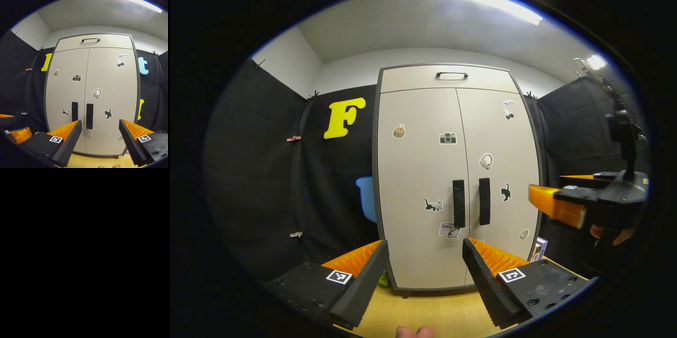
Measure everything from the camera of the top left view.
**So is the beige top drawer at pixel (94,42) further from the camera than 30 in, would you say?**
No

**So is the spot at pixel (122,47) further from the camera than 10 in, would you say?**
Yes

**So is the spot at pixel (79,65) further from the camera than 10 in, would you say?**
Yes

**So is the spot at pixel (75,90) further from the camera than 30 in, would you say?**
No

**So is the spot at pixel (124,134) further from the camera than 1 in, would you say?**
Yes

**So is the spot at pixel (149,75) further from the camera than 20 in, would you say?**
Yes

